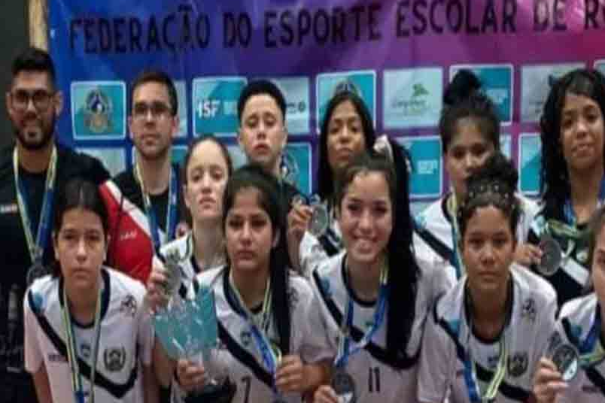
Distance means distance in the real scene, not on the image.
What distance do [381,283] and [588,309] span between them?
0.65m

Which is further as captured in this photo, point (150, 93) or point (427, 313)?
point (150, 93)

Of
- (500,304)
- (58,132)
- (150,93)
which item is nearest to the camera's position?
(500,304)

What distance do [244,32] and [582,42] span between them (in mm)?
1529

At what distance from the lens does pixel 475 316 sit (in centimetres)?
413

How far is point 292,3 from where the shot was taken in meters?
6.02

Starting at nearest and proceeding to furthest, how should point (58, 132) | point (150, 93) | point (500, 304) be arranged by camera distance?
point (500, 304) → point (150, 93) → point (58, 132)

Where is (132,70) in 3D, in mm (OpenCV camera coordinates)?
(-790, -612, 6310)

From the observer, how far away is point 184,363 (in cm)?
414

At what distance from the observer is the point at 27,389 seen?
514 centimetres

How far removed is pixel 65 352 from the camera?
4.39 metres

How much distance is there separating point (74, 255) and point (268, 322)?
0.66 meters

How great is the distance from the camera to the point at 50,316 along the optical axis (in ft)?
14.5

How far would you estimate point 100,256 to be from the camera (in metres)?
4.38

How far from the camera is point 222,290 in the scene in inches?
169

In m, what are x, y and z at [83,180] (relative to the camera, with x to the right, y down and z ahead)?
(-0.75, -0.07, 4.66)

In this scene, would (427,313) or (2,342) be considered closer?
(427,313)

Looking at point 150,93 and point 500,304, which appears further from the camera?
point 150,93

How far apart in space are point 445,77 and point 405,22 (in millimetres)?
296

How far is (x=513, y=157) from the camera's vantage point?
570cm

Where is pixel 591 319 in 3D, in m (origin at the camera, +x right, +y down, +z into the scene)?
(0.86, 0.35, 4.00)

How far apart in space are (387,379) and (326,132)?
108 centimetres

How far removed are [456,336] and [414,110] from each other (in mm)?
1966
